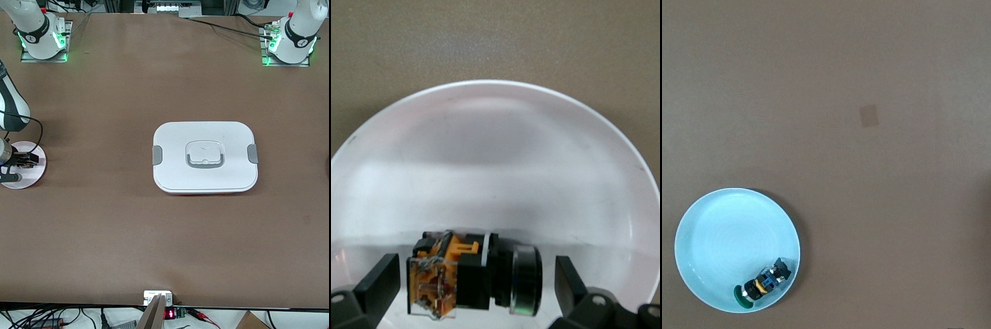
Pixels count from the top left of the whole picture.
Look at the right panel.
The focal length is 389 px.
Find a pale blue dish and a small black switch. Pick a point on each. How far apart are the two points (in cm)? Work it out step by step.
Pale blue dish: at (717, 238), depth ~ 57.6 cm
Small black switch: at (764, 281), depth ~ 53.9 cm
Gap in the image plane ~ 9.7 cm
Depth gap = 57.6 - 53.9 = 3.7 cm
Total distance = sqrt(gap in the image plane**2 + depth gap**2) = sqrt(9.7**2 + 3.7**2) = 10.4 cm
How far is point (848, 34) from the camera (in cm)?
53.9
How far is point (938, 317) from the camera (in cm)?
56.8
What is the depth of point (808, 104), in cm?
55.1
